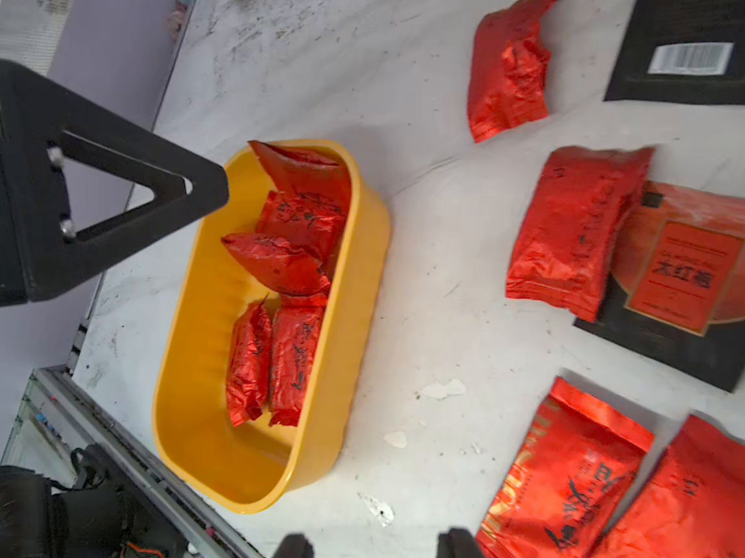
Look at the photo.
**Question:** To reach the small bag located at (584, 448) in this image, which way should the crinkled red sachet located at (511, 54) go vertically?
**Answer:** Down

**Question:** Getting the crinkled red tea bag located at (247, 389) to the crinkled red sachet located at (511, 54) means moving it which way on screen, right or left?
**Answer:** Right

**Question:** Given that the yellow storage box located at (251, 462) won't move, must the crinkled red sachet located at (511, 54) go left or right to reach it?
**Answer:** Left

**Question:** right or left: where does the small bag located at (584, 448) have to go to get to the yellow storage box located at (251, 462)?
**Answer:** Left

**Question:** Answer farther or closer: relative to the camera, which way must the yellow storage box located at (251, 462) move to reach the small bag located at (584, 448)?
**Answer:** Closer

